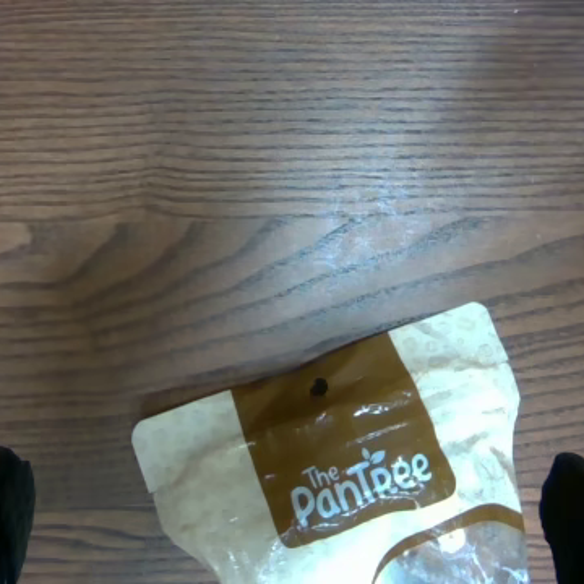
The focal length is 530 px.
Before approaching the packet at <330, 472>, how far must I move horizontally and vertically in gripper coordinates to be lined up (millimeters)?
21 mm right / 77 mm down
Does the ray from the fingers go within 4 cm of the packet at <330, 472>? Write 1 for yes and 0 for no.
0
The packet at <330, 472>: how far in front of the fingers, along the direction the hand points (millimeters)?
About 79 mm
